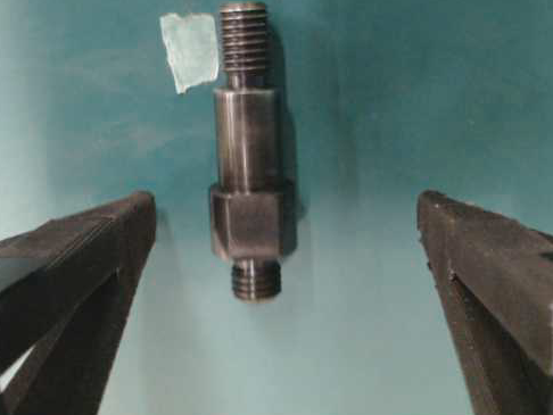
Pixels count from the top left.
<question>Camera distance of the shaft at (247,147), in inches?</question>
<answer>5.9 inches</answer>
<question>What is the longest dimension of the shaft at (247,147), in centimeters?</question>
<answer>6.2 centimeters</answer>
